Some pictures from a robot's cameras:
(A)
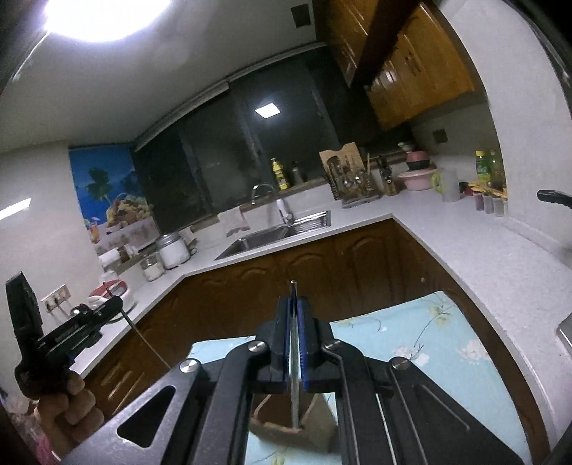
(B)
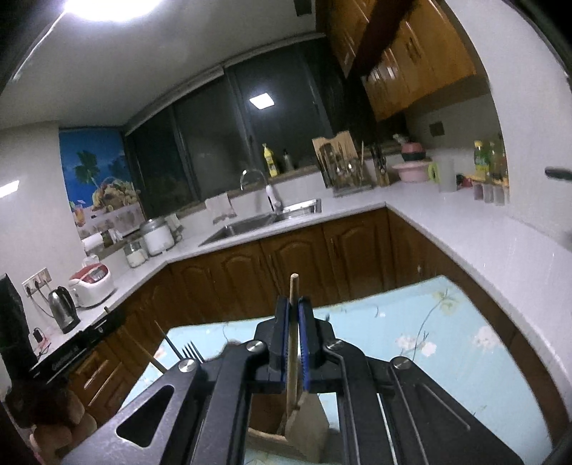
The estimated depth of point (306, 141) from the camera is 5.3ft.
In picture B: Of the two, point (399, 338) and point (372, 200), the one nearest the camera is point (399, 338).
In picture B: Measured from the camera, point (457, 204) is 2.2ft away.
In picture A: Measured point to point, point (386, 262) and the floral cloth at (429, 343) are 2.9ft apart.
